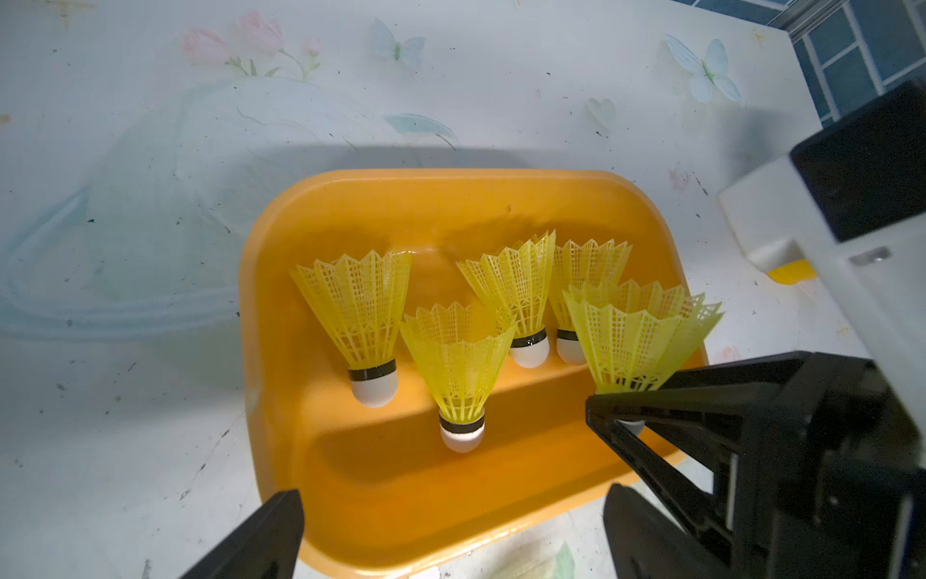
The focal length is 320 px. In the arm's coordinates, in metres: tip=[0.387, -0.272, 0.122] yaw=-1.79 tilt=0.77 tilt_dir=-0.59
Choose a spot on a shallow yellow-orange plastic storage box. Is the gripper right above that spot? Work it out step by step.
Shallow yellow-orange plastic storage box: at (450, 181)
Where the gripper would land: (393, 442)
Offset right in the image ≈ 0.014 m
Offset up in the image ≈ 0.127 m
Image right, in the arm's axes = (cos(yaw), sin(yaw)) = (cos(-1.79), sin(-1.79)) = (-0.217, -0.976)
Image up, in the arm's axes = (-sin(yaw), cos(yaw)) = (0.976, -0.217)
Move = offset right × image right + offset up × image up = 0.014 × (-0.217, -0.976) + 0.127 × (0.976, -0.217) = (0.121, -0.041) m
New position = tip + move = (0.387, -0.272) + (0.121, -0.041) = (0.508, -0.313) m
Length of the move = √(0.121² + (-0.041)²) = 0.128 m
Lined up (within 0.02 m)? 0.128 ≥ 0.02, so no
